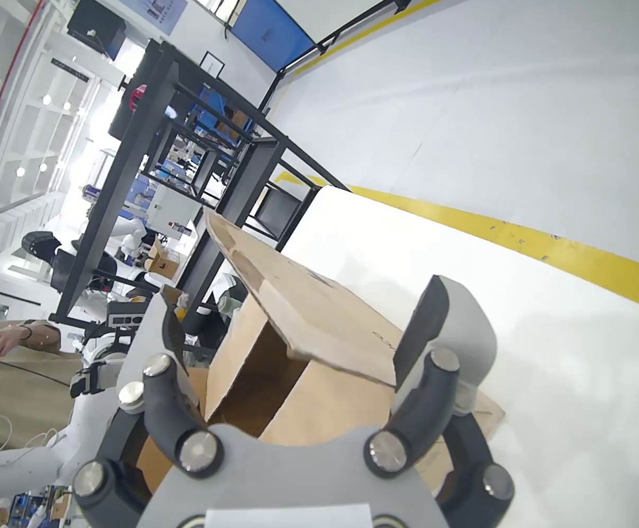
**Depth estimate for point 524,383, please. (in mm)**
246

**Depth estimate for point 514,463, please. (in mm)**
227

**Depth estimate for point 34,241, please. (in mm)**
1303

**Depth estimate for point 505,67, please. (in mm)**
1169

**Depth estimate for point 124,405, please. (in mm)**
68

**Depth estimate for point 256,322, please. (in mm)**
330

